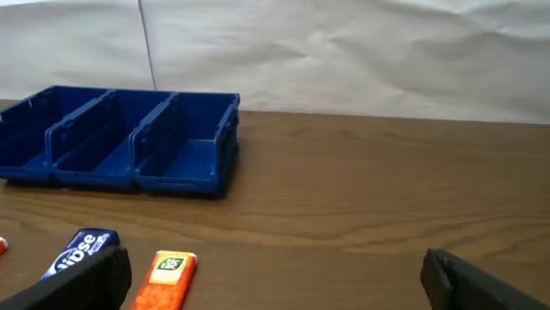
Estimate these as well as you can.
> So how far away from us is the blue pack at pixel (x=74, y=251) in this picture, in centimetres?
Its depth is about 27.7 cm.
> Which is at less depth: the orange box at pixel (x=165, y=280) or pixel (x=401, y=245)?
The orange box at pixel (x=165, y=280), it seems.
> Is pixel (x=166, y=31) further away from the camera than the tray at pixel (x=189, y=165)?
yes
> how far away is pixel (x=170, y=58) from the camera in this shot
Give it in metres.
That's 0.557 m.
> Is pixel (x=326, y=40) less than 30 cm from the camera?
no
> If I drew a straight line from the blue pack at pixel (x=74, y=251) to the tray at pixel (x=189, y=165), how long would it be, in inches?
~7.6 in
